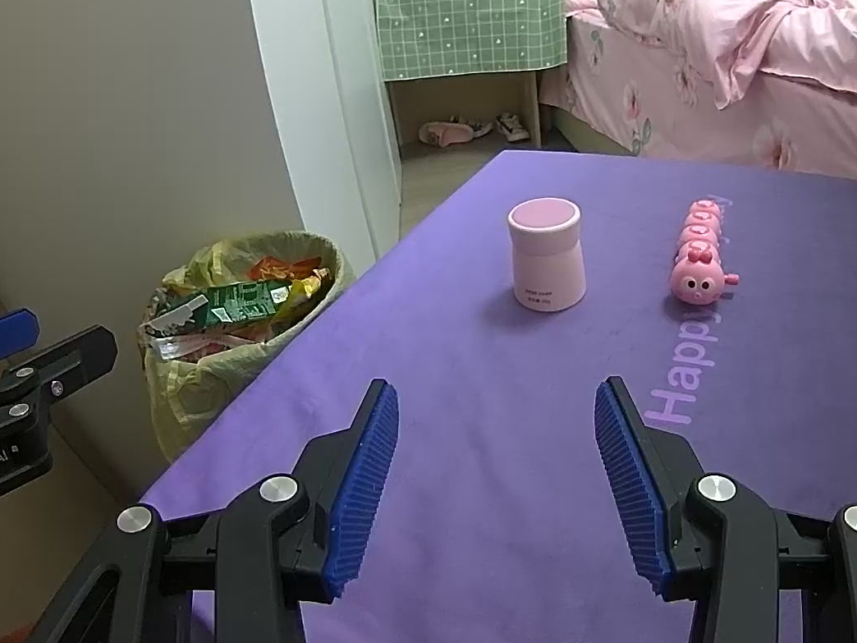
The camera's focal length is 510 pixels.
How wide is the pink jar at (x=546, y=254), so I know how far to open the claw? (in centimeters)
About 4.9 cm.
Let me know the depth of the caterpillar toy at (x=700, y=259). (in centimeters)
About 32.7 cm.
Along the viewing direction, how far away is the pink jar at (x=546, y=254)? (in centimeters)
About 33.9 cm.
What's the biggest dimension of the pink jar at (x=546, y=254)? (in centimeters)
About 8.3 cm.
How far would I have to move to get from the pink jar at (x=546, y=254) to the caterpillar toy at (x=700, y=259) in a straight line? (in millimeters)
About 107 mm.
